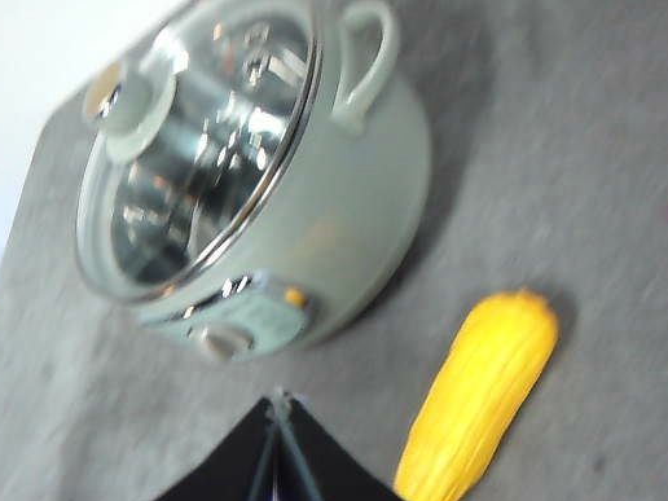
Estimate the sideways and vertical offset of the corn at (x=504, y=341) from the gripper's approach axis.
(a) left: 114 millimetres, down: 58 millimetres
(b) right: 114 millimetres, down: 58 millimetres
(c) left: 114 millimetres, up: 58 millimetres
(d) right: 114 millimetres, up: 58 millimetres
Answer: b
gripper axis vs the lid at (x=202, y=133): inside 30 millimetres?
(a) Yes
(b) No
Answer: b
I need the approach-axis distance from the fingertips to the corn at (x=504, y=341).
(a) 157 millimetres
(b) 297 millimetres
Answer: a
